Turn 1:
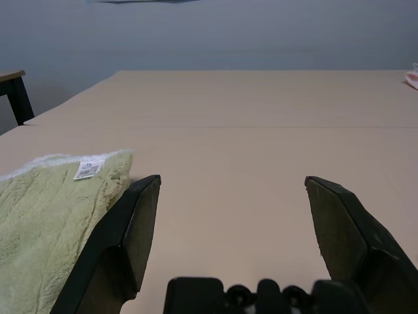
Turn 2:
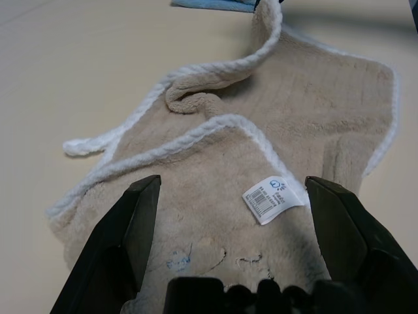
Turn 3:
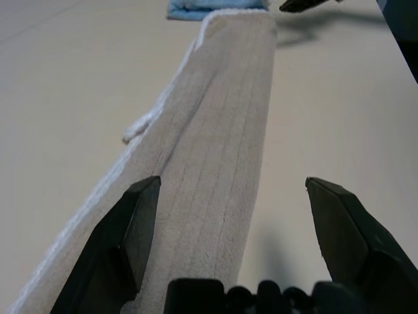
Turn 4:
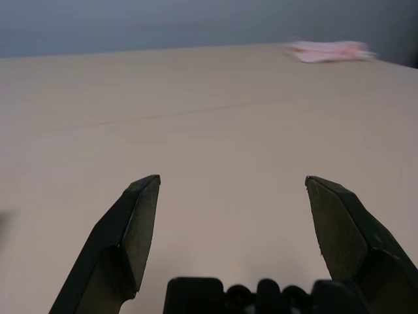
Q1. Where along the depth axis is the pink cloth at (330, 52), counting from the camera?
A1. roughly 809 millimetres

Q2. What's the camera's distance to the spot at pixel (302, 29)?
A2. roughly 1105 millimetres

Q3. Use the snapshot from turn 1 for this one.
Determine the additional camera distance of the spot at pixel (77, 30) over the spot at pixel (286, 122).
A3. roughly 716 millimetres

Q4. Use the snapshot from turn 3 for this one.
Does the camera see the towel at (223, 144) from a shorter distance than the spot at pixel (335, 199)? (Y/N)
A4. N

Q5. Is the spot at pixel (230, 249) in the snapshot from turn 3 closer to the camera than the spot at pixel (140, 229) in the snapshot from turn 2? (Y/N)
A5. N

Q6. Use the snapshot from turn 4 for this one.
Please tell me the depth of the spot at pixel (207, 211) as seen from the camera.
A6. roughly 223 millimetres

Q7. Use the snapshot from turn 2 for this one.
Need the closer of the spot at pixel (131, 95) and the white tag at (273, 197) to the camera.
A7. the white tag at (273, 197)

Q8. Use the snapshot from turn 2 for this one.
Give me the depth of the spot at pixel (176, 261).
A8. roughly 141 millimetres

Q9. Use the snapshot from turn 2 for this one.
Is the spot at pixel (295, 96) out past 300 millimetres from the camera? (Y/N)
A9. N

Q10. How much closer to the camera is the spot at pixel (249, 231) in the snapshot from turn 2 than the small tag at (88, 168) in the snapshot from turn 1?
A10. 73 millimetres

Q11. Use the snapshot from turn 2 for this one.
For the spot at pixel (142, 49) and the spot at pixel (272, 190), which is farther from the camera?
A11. the spot at pixel (142, 49)

